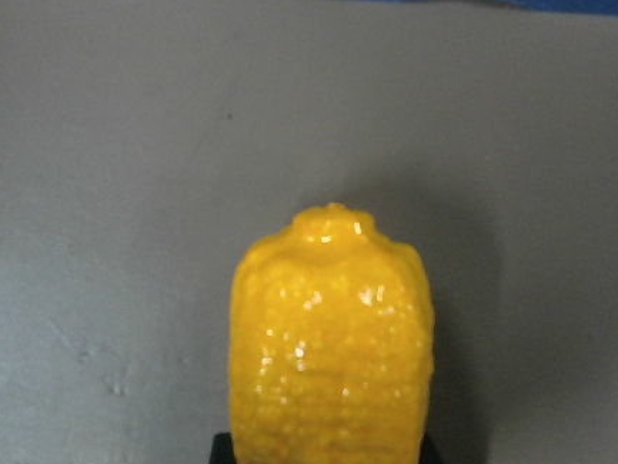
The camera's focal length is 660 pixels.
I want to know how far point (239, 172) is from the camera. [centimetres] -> About 15.5 centimetres.
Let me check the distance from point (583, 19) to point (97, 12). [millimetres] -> About 110 millimetres.
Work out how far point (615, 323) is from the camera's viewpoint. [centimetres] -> About 15.9 centimetres.
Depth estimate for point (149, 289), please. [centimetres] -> About 15.9 centimetres.
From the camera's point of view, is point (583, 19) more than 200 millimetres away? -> No.
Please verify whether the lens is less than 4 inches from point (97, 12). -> No.
